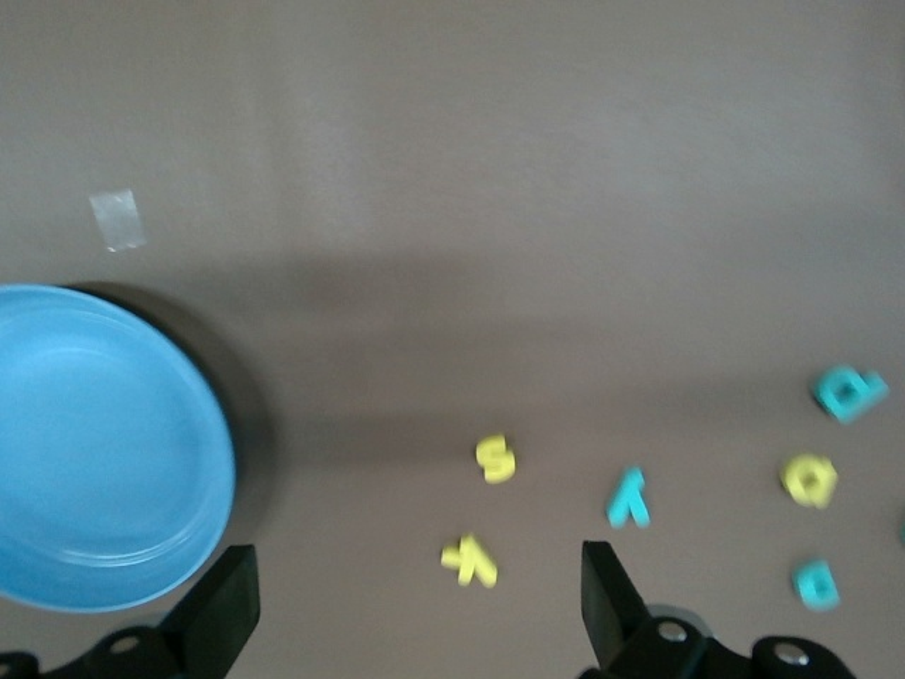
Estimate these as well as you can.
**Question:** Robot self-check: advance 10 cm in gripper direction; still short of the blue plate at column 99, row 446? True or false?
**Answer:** True

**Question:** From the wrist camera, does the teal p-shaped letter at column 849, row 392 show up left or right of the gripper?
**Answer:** Going by the photo, right.

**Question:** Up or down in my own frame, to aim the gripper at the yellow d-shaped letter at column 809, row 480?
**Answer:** The gripper should go down.

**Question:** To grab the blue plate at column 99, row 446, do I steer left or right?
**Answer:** Left for the blue plate at column 99, row 446.

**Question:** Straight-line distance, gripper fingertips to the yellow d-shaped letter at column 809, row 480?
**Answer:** That's about 27.1 cm.

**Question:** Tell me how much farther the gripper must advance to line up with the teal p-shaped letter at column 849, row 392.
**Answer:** Close to 14.7 cm.

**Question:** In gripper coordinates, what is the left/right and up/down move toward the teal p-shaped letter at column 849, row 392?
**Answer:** You'd move 23.3 cm to the right and 2.3 cm up.

